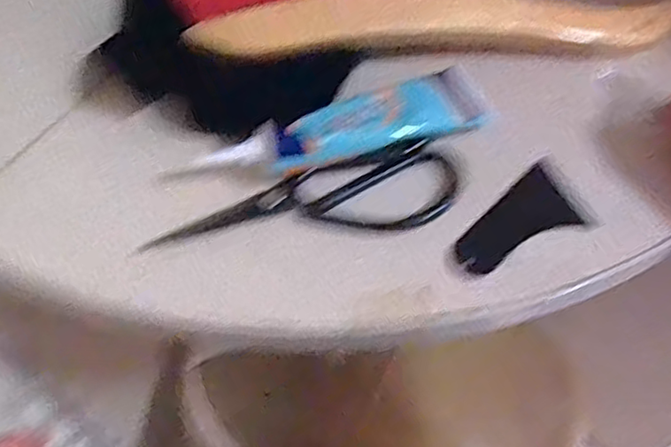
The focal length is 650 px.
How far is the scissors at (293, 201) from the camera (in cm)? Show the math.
Opposite edges: (140, 252), (456, 163)
Physical span parallel to the image plane ≈ 19.7 cm
Apparent span = sqrt((456 - 140)^2 + (252 - 163)^2) = 328 px
Depth = focal length * physical span / apparent span = 650 * 19.7 / 328 = 39.0 cm
